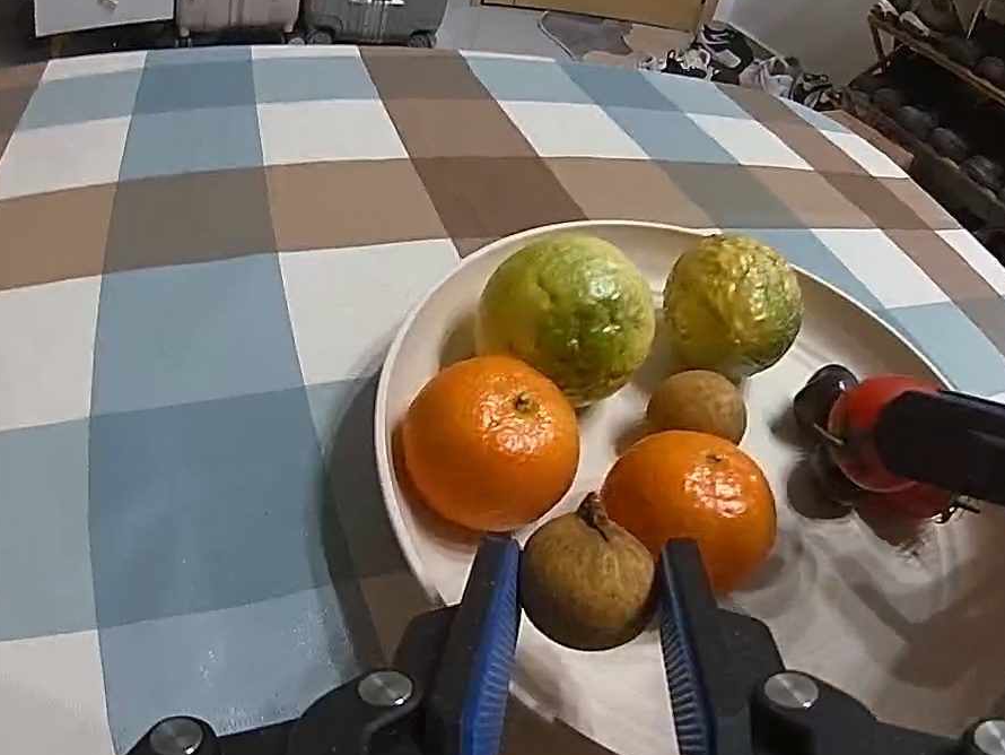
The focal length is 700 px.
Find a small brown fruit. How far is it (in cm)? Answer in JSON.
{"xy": [698, 406], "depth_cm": 22.0}
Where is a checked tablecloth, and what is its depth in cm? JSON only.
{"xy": [99, 370], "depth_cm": 19.7}
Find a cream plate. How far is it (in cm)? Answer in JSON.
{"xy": [890, 641], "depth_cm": 20.5}
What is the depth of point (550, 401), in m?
0.191
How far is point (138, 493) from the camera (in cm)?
17.3
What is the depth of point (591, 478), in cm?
22.3
